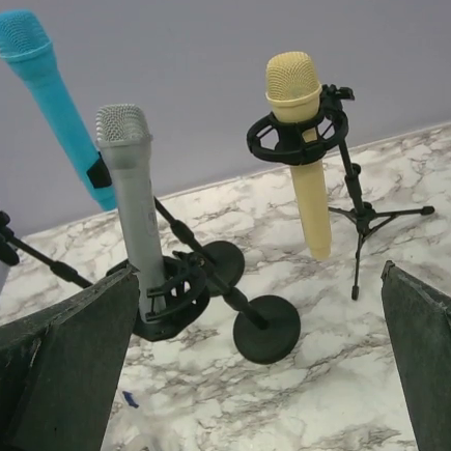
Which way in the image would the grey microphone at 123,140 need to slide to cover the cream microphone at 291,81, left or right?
right
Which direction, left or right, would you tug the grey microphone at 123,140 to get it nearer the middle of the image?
right
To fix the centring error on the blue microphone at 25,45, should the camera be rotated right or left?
left
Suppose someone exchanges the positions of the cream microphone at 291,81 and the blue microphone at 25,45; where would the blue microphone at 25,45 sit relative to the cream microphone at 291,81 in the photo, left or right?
right
